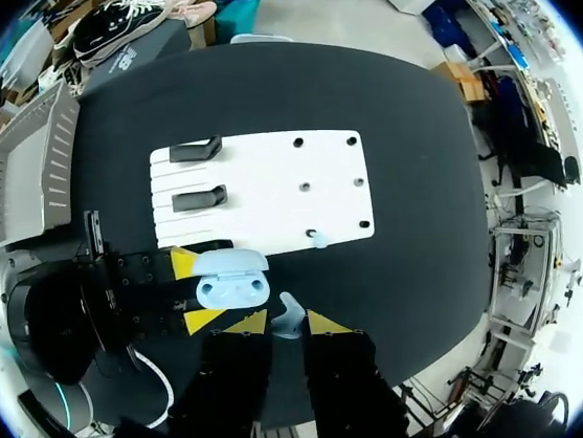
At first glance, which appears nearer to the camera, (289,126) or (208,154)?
(208,154)

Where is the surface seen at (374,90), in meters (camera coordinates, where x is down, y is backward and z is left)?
(-0.228, -0.324, -0.146)

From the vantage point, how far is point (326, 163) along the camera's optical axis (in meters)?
0.293

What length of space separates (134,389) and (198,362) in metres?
0.172

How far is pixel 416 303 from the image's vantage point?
34.3 centimetres

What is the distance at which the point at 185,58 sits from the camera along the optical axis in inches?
10.13

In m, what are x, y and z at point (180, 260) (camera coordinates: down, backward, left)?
(0.027, -0.130, 0.073)

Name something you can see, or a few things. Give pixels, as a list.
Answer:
- pale blue earbud [289, 314]

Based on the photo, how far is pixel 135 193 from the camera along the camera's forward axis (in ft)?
0.807

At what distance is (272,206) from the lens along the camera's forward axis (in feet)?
0.912

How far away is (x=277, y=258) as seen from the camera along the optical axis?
28.7cm

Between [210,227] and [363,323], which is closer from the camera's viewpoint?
[210,227]

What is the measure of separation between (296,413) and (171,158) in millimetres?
467

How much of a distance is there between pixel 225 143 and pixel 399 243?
30.2 centimetres

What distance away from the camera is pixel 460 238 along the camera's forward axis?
1.213 ft

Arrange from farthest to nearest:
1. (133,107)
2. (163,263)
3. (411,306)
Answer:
(411,306) > (133,107) > (163,263)

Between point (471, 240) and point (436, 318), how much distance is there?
0.634 ft

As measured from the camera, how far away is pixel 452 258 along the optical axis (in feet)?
1.197
